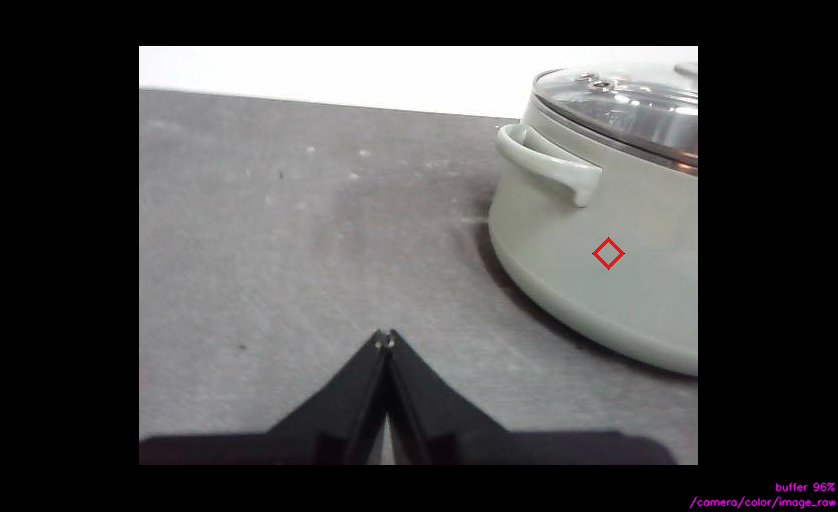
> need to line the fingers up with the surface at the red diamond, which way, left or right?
Right.
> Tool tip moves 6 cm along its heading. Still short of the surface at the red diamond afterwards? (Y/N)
Y.
